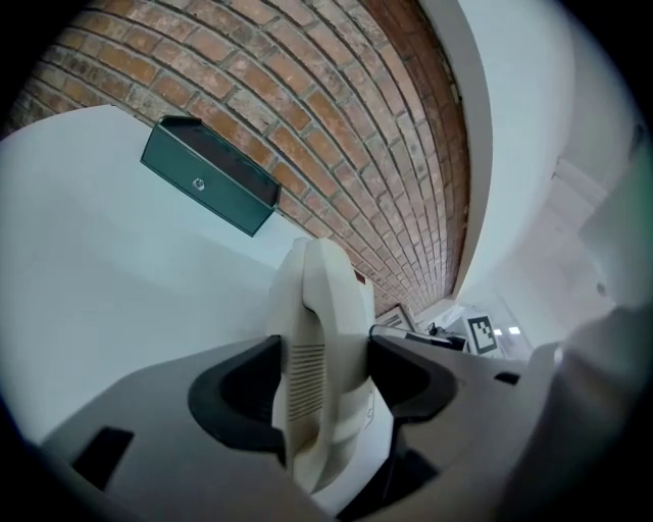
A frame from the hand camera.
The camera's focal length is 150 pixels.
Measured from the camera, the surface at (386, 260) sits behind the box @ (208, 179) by 614mm.
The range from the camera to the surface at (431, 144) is 385mm.
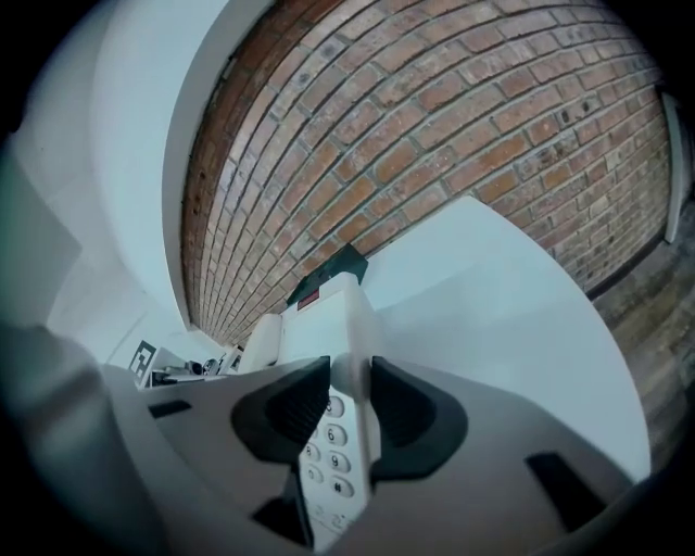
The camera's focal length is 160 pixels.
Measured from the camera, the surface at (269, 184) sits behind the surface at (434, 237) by 101mm.
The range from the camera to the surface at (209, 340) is 1897mm.
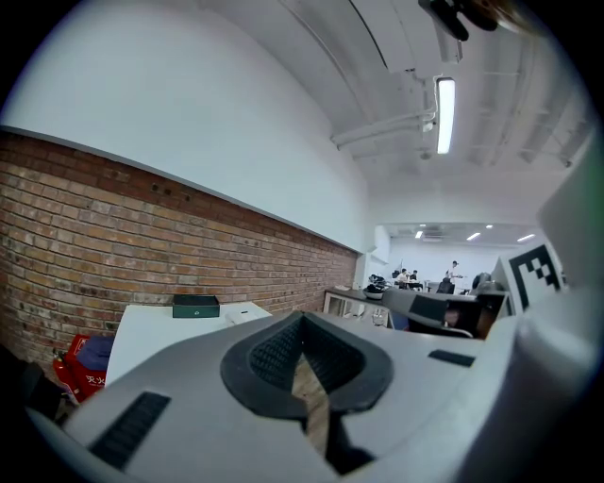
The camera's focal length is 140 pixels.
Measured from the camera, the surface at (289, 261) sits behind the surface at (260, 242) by 252mm.
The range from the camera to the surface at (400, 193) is 2795mm.
